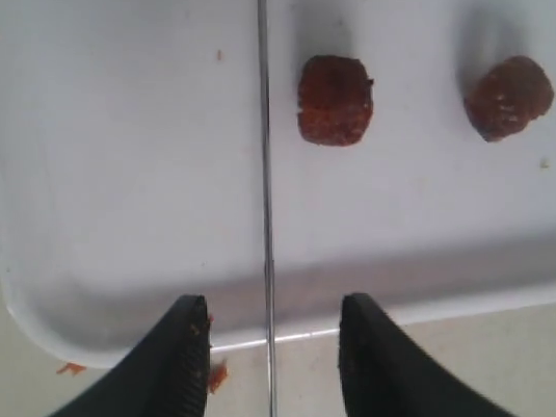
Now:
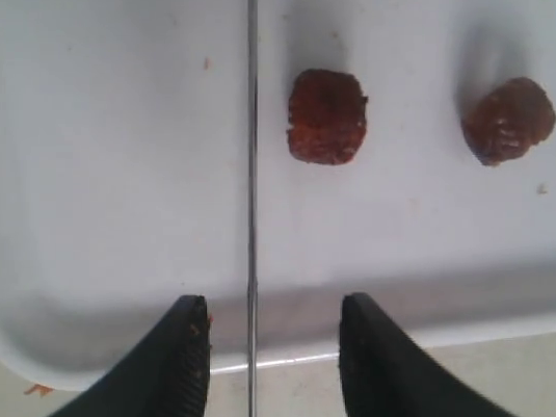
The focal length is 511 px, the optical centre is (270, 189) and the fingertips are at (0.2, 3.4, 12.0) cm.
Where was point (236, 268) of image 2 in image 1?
[252, 249]
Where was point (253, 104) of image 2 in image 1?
[264, 91]
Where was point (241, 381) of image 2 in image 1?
[260, 355]
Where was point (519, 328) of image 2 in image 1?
[524, 297]
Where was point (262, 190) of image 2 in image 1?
[275, 173]
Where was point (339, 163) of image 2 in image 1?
[348, 144]
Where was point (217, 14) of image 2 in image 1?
[228, 7]
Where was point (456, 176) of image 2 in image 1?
[460, 152]
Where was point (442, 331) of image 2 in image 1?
[450, 302]
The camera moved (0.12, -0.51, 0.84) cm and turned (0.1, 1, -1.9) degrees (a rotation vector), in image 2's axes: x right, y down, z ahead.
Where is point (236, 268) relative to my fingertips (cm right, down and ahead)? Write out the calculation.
In image 1: (252, 249)
Lens distortion: small
With the camera's turn undone = (252, 249) rotated by (-0.1, -1, 1.9) degrees = (241, 249)
Disparity in y = 249 − 268 = -19 px
Pixels from centre = 249 − 189 = 60 px
Depth = (focal length × move down − pixels from centre × move ahead) / disparity = (511 × (-0.51) − 60 × 0.84) / (-19) = (-260.61 − 50.4) / (-19) = -311.01 / (-19) = 16.4 cm
Right of the camera = (x − centre x) × depth / focal length = (236 − 270) × 16.4 / 511 = -1.1 cm
Down from the camera = (y − centre y) × depth / focal length = (268 − 189) × 16.4 / 511 = 2.5 cm
From the fingertips = (right, down, depth) − fingertips = (-1.1, 2.5, 16.4) − (0.2, 3.4, 12.0) = (-1.3, -0.9, 4.4) cm
Is that point where the fingertips would close? no
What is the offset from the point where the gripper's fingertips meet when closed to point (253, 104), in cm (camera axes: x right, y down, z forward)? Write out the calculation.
In image 1: (264, 91)
Lens distortion: small
With the camera's turn undone = (264, 91) rotated by (-0.1, -1, 1.9) degrees = (258, 92)
Disparity in y = 92 − 104 = -12 px
Pixels from centre = 92 − 189 = -97 px
Depth = (focal length × move down − pixels from centre × move ahead) / disparity = (511 × (-0.51) − (-97) × 0.84) / (-12) = (-260.61 − (-81.48)) / (-12) = -179.13 / (-12) = 14.9 cm
Right of the camera = (x − centre x) × depth / focal length = (253 − 270) × 14.9 / 511 = -0.5 cm
Down from the camera = (y − centre y) × depth / focal length = (104 − 189) × 14.9 / 511 = -2.5 cm
From the fingertips = (right, down, depth) − fingertips = (-0.5, -2.5, 14.9) − (0.2, 3.4, 12.0) = (-0.7, -5.9, 2.9) cm
Is that point where the fingertips would close? no
